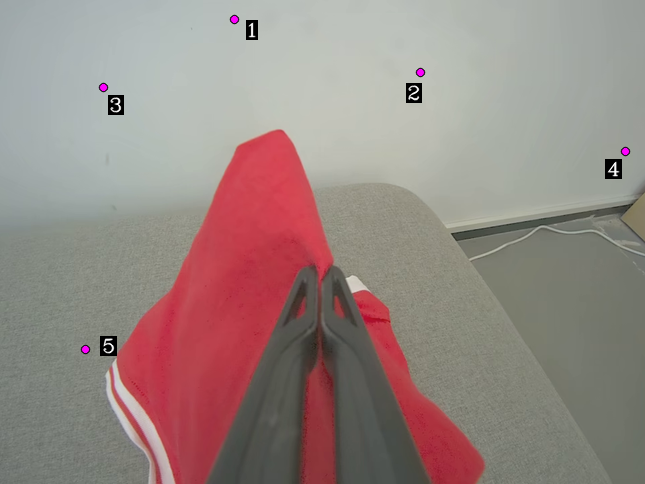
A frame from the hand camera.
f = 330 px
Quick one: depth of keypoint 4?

75.5 cm or so.

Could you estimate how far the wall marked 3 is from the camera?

The wall marked 3 sits about 40.9 cm away.

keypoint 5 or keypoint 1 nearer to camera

keypoint 5

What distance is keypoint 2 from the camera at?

Estimated at 49.4 cm.

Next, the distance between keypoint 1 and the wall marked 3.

About 18.4 cm apart.

